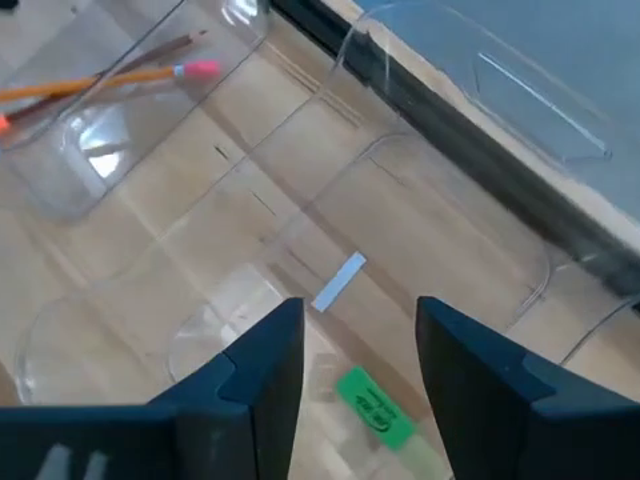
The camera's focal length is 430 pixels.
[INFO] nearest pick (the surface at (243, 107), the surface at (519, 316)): The surface at (519, 316).
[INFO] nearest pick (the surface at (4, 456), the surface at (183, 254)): The surface at (4, 456).
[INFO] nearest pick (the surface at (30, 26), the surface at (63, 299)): The surface at (63, 299).
